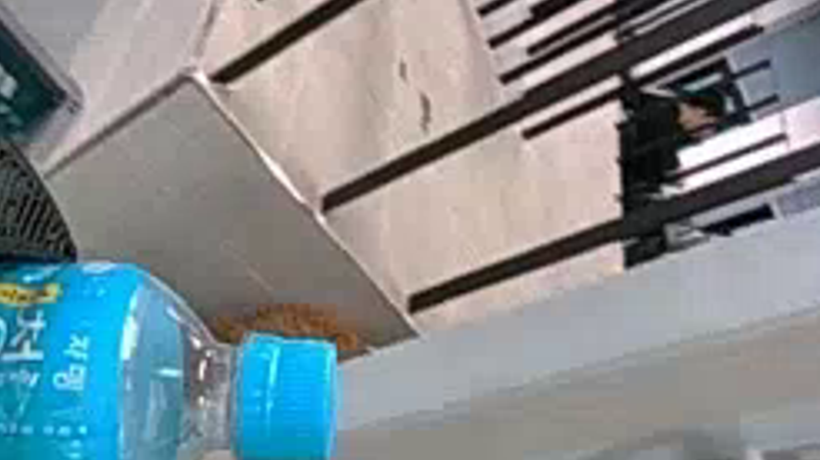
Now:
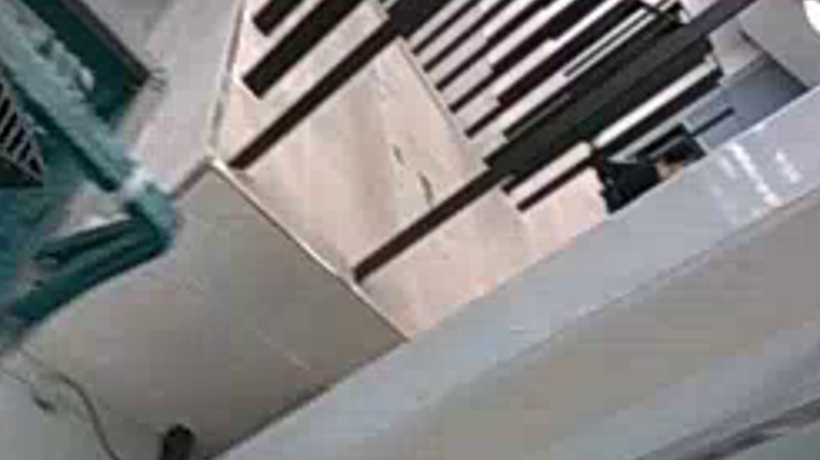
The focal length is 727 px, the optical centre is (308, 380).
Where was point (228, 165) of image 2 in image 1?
[210, 78]
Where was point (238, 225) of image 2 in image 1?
[211, 139]
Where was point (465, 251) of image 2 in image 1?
[448, 184]
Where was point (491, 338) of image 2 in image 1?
hidden
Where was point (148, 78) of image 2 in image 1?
[69, 105]
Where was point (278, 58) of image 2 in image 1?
out of view
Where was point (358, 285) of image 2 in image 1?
[324, 215]
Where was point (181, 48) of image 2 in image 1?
out of view
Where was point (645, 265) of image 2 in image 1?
[413, 398]
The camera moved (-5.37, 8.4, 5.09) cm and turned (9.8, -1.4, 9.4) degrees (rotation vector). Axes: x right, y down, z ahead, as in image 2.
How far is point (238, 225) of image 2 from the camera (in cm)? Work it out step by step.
Same point in image 1: (211, 139)
Lens distortion: small
With the camera's turn undone = (211, 139) rotated by (-9.8, 1.4, -9.4) degrees = (206, 287)
Disparity in y = 287 − 225 = 62 px
Pixels from centre = 287 − 380 = -93 px
Depth = (focal length × move down − pixels from centre × move ahead) / disparity = (727 × 8.4 − (-93) × 5.09) / 62 = (6106.8 − (-473.37)) / 62 = 6580.17 / 62 = 106.1 cm
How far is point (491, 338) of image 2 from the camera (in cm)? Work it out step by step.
Same point in image 1: hidden, so can't triangulate
Depth by eye ≈ 25.7 cm
